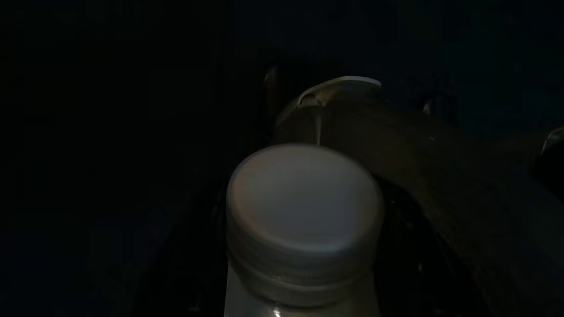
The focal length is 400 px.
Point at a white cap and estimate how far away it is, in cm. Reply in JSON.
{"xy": [306, 207], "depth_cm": 8.4}
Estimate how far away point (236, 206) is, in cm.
8.4
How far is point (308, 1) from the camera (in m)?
0.533
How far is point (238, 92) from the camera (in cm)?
54.0
